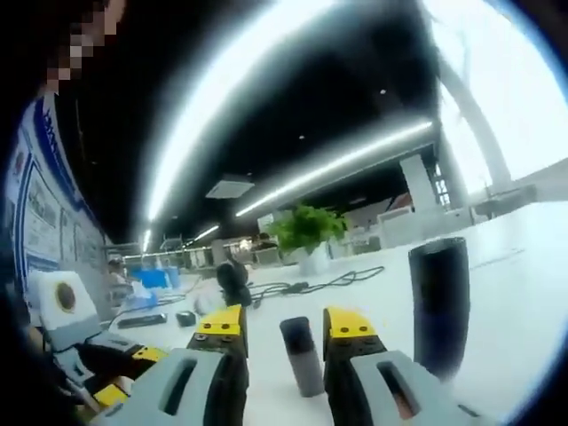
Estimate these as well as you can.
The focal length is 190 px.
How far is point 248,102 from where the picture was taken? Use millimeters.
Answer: 1950
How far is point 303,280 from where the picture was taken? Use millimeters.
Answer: 705
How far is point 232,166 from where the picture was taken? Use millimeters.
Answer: 3214
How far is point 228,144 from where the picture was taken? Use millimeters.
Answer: 2602
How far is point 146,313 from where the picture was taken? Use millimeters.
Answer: 437
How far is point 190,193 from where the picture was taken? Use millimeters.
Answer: 3641
